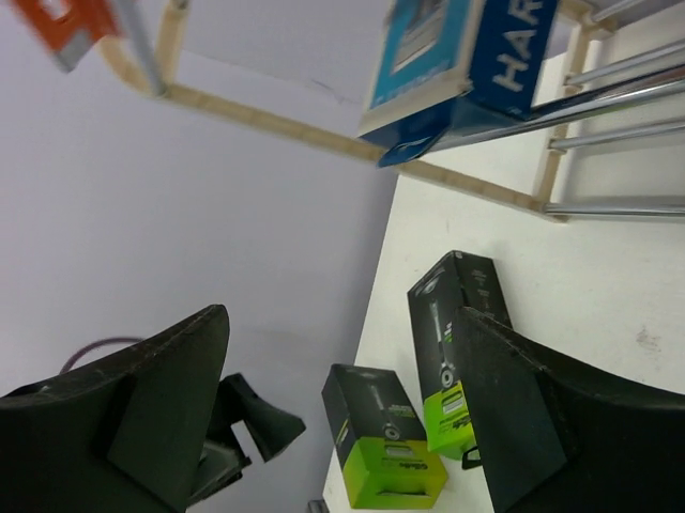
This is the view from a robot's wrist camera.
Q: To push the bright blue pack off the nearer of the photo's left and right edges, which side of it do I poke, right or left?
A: Left.
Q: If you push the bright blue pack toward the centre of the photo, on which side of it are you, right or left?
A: Right.
